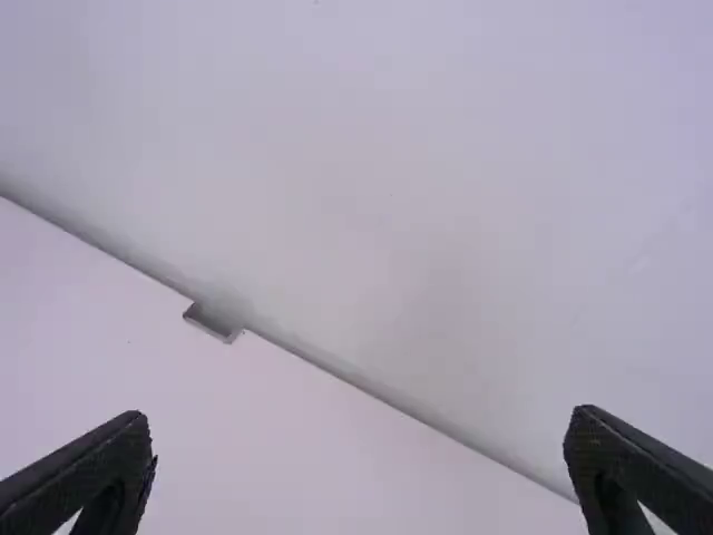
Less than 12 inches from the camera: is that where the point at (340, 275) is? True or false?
False.
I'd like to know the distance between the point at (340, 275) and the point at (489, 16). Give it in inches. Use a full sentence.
The actual distance between the point at (340, 275) and the point at (489, 16) is close to 10.5 inches.
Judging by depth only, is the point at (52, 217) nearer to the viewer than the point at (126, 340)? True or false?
False.
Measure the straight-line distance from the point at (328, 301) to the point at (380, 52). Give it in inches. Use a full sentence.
A straight line from the point at (328, 301) to the point at (380, 52) would be 10.1 inches long.
